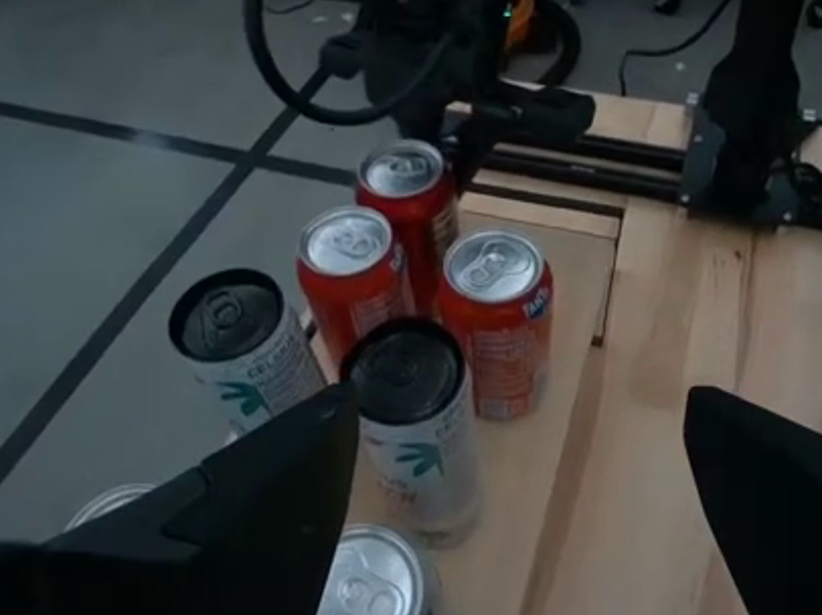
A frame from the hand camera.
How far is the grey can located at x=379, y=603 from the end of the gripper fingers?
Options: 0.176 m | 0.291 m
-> 0.176 m
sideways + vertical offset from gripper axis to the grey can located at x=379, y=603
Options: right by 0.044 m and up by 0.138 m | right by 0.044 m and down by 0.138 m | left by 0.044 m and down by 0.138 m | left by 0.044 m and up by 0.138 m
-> left by 0.044 m and down by 0.138 m
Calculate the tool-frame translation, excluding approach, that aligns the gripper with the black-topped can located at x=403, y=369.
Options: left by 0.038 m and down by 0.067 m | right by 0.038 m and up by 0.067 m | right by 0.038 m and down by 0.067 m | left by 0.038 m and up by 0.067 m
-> left by 0.038 m and down by 0.067 m
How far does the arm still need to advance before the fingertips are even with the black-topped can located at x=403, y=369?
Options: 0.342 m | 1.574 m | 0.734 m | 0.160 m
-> 0.160 m
